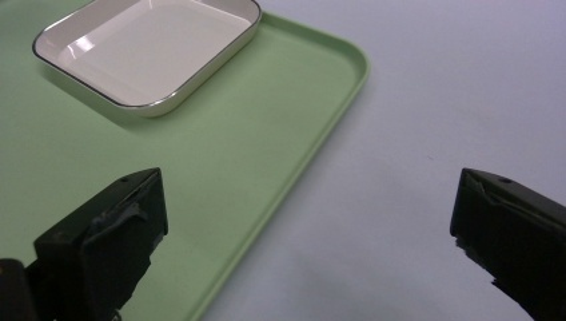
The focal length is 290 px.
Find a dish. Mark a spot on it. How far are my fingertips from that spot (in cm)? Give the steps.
Where the fingertips would meet: at (305, 182), depth ≈ 11.2 cm
Dish: at (146, 46), depth ≈ 25.6 cm
Forward = object depth - fingertip depth = 25.6 - 11.2 = 14.4 cm
Right of the fingertips ≈ -12.9 cm
Down from the fingertips ≈ -11.0 cm
Straight-line distance = √(forward² + right² + down²) = √(14.4² + (-12.9)² + (-11.0)²) = 22.2 cm
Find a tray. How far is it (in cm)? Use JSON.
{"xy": [220, 154], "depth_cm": 19.3}
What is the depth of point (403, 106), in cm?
21.4
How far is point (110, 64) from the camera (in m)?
0.244
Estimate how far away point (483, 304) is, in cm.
14.5
